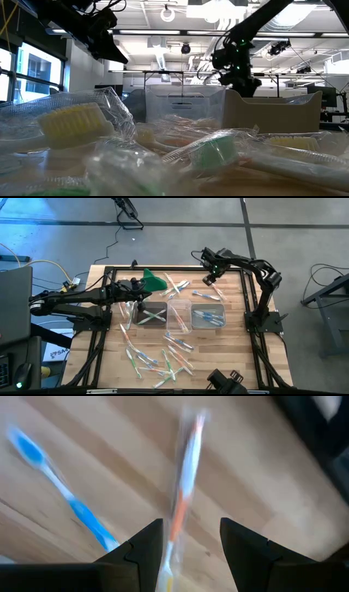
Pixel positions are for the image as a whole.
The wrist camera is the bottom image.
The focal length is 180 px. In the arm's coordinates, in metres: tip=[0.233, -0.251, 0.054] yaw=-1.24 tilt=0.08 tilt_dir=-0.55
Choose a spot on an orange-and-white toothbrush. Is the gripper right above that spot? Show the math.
Orange-and-white toothbrush: pixel (184, 489)
Going straight down, the gripper lands at: (184, 491)
Gap right in the image: about 0.001 m
Gap up in the image: about 0.003 m
Image right, in the arm's axes = (cos(yaw), sin(yaw)) = (cos(-1.24), sin(-1.24)) = (0.325, -0.946)
Image up, in the arm's axes = (-sin(yaw), cos(yaw)) = (0.946, 0.325)
Move = gap right * image right + gap up * image up = 0.001 * (0.325, -0.946) + 0.003 * (0.946, 0.325) = (0.003, 0.000) m
Goal = tip + move = (0.233, -0.251) + (0.003, 0.000) = (0.236, -0.251) m
Length of the move = sqrt(0.003^2 + 0.000^2) = 0.003 m
Lined up (within 0.02 m)? 0.003 < 0.02, so yes
